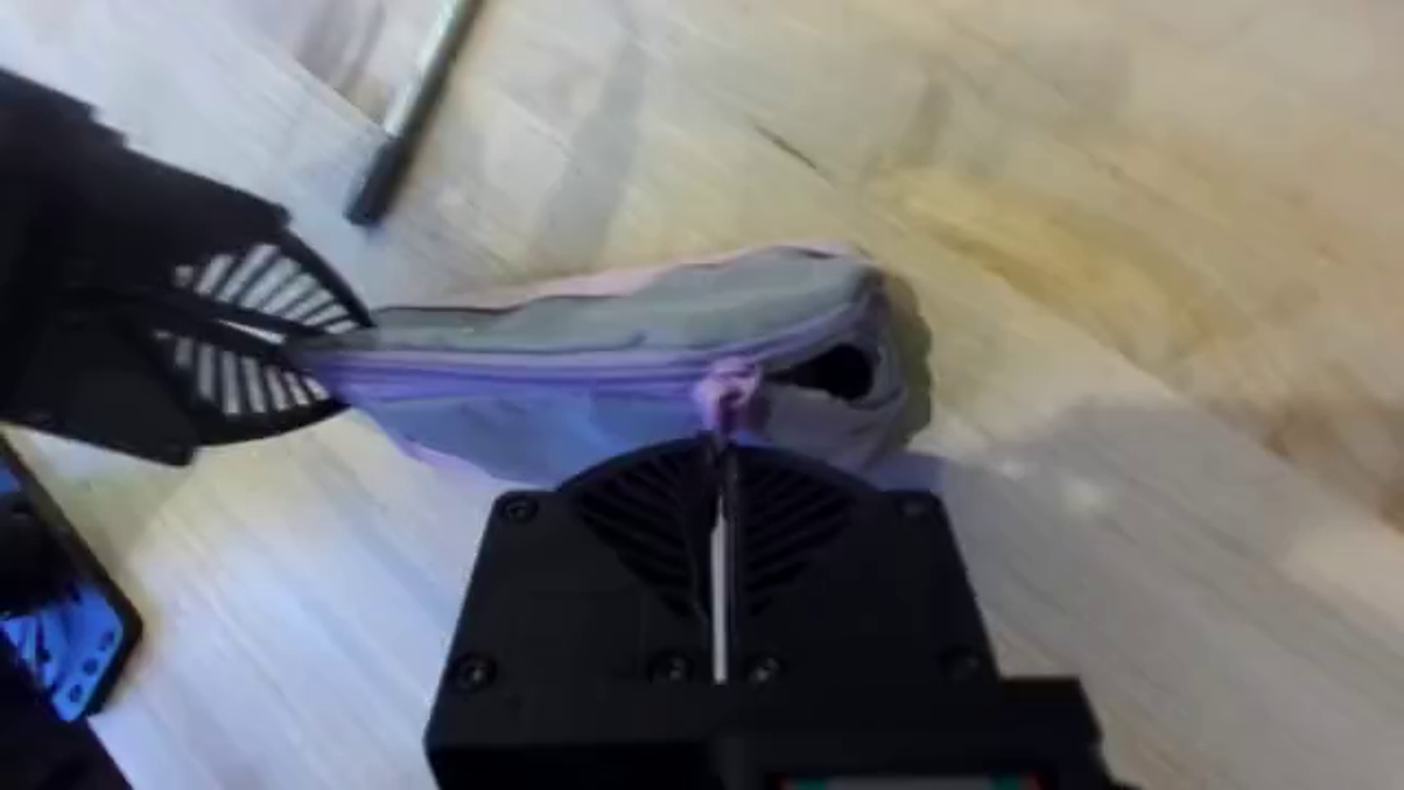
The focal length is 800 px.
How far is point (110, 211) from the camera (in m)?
0.227
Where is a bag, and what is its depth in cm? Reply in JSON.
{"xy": [542, 376], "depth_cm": 23.0}
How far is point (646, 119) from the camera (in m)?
0.326
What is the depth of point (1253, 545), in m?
0.244
